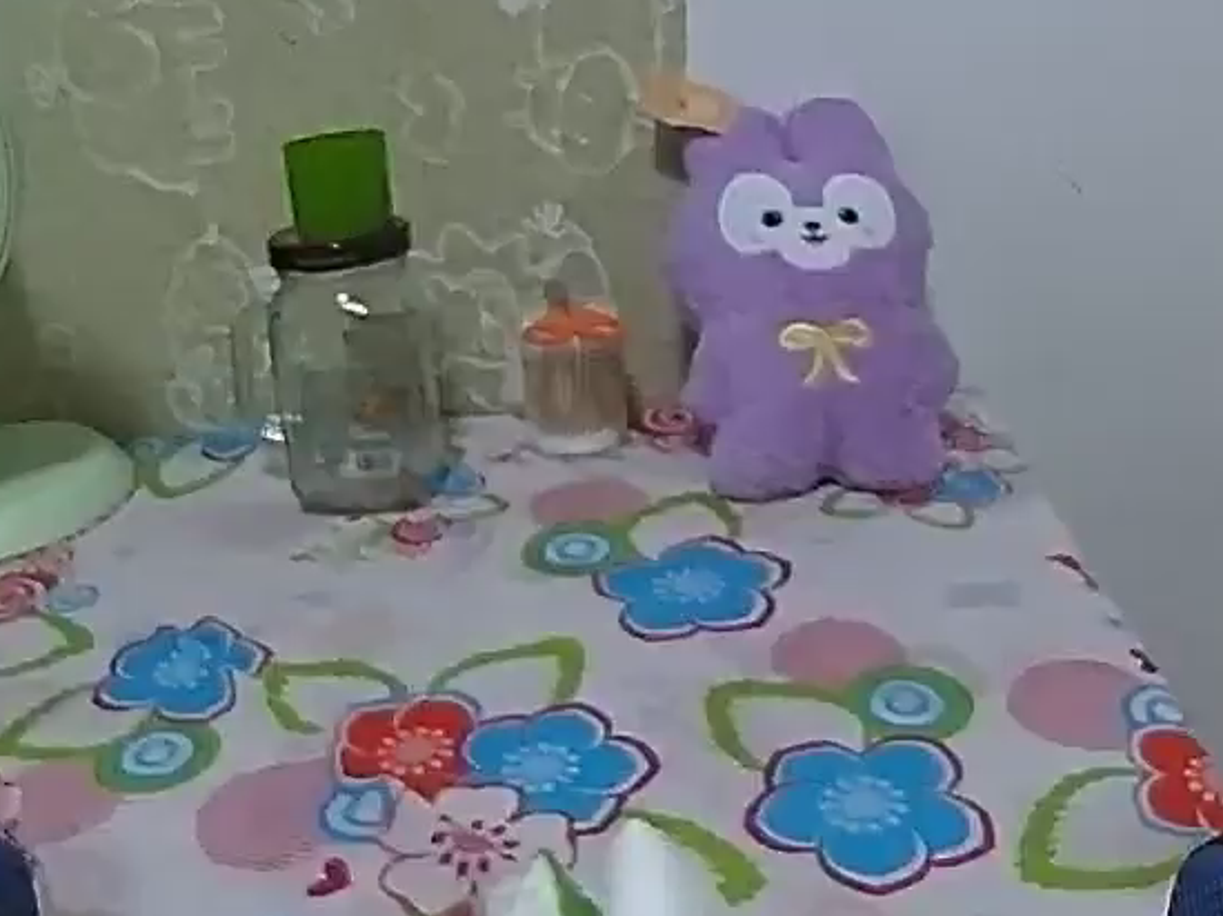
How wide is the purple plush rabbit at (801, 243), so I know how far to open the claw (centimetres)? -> 12.1 centimeters
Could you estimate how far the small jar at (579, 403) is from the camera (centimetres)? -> 74.2 centimeters
